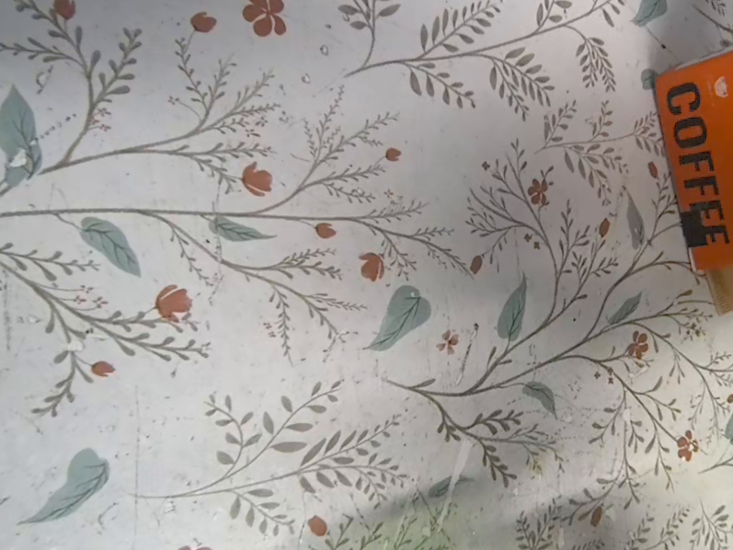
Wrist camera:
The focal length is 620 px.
true distance the spot at pixel (46, 435) to the spot at pixel (79, 171) (m): 0.08
the spot at pixel (267, 457) depth (from camera) (m): 0.26
distance camera to the spot at pixel (46, 435) (m): 0.24
the spot at pixel (151, 5) z-depth (m): 0.25
depth order the spot at pixel (79, 171) vs the spot at pixel (646, 370) - farther: spot at pixel (646, 370)
the spot at pixel (399, 340)/the spot at pixel (624, 316) closer to camera: spot at pixel (399, 340)
direct distance the spot at pixel (151, 5)–the spot at pixel (267, 457) (m): 0.16
